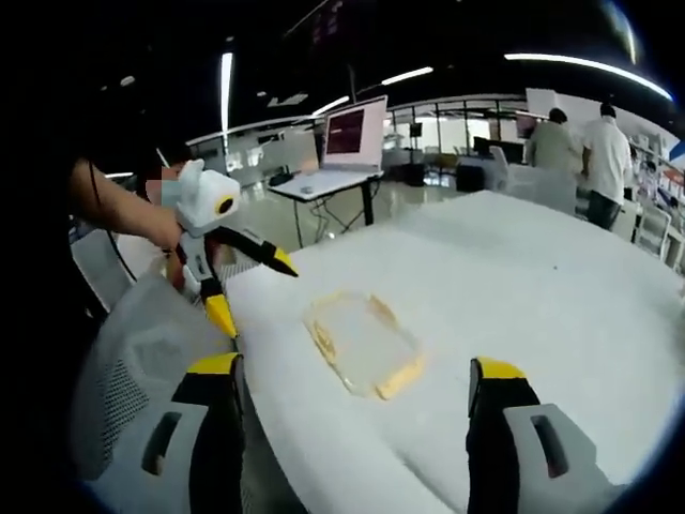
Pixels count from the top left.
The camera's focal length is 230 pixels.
closest to cam between the spot at (245, 160) and the monitor at pixel (360, 135)? monitor at pixel (360, 135)
Which has more distance from the camera: the spot at (448, 263) or the container at pixel (361, 343)? spot at (448, 263)
Is the spot at (475, 120) more remote from the camera than the spot at (437, 237)? (yes/no) yes
Could you tell me how far apart the monitor at pixel (360, 135) and the spot at (448, 263) really are, in metres? Round it. Just the number. 0.50
What is the distance between the camera and the spot at (326, 130), in metres? Round it. Just the number. 0.80
